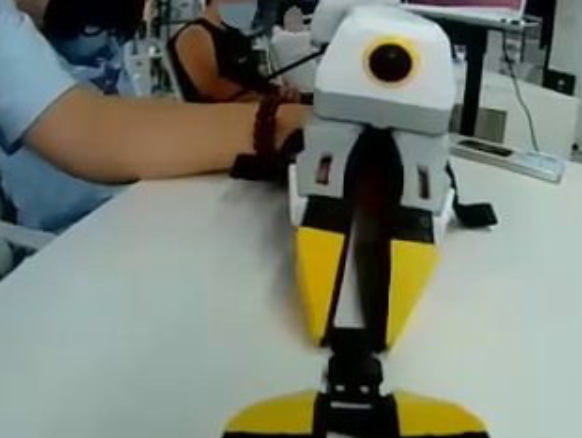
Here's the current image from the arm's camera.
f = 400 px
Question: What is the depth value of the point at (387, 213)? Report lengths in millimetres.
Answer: ~191mm

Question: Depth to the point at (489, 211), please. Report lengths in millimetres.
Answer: ~245mm

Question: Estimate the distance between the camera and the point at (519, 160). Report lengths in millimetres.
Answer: ~372mm

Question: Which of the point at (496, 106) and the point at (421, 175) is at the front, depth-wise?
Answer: the point at (421, 175)

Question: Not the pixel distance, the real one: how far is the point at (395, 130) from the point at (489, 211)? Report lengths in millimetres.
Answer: ~95mm

